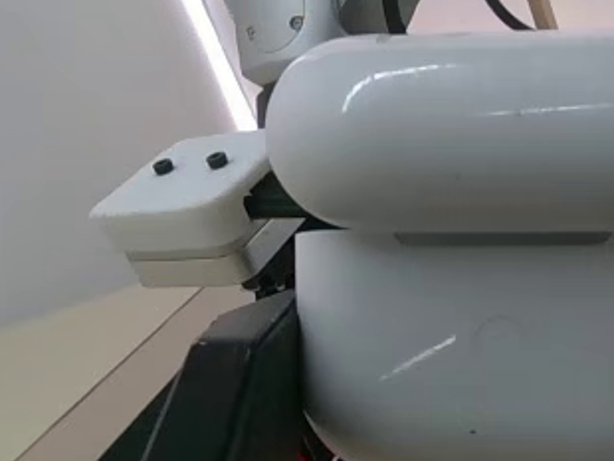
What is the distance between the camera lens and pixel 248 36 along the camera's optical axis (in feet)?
0.851

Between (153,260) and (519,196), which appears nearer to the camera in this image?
(519,196)

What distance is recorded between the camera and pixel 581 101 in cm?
7.0

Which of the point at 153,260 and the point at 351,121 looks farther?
the point at 153,260

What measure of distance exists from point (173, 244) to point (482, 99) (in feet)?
0.429

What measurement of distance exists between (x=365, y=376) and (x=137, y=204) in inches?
4.71

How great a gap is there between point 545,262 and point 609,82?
2.1cm

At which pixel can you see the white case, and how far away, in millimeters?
[515,297], 82 millimeters

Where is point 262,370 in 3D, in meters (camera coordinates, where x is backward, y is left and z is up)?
(-0.080, 0.004, -0.014)

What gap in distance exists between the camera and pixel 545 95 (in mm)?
71

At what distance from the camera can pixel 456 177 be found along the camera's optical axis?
7.4 cm

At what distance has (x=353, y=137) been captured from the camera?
75mm

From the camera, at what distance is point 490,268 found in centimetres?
8.3

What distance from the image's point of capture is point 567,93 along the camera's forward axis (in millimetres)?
71

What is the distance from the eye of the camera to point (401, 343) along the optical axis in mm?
86

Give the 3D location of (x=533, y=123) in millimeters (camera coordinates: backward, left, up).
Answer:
(-71, -21, 10)

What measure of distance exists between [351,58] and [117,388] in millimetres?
478
